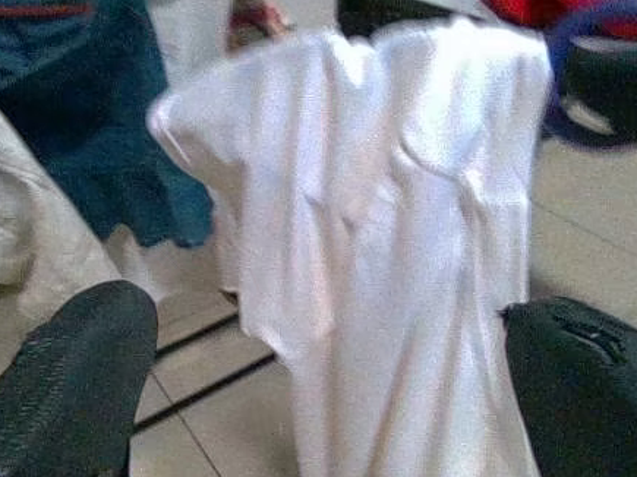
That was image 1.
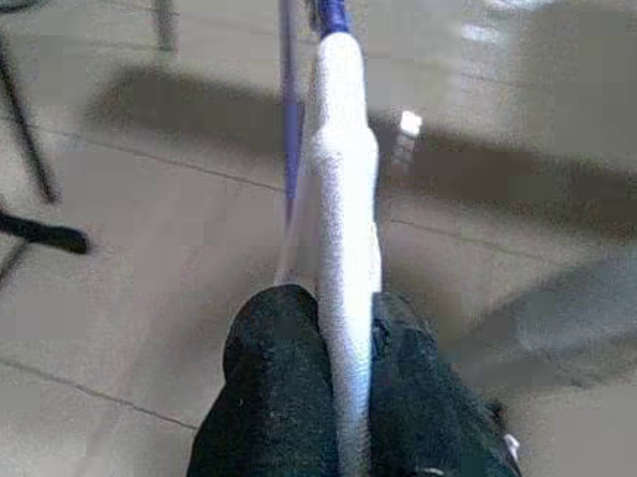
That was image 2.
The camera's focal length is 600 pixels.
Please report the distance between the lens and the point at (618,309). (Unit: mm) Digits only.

447

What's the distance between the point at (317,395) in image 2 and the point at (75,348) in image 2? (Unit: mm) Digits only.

1022

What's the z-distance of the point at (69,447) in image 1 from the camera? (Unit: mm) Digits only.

63

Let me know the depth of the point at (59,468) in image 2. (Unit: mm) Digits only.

861

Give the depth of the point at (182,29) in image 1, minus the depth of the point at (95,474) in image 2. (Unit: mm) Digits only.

-147

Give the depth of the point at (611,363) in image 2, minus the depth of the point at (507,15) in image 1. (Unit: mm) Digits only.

-174

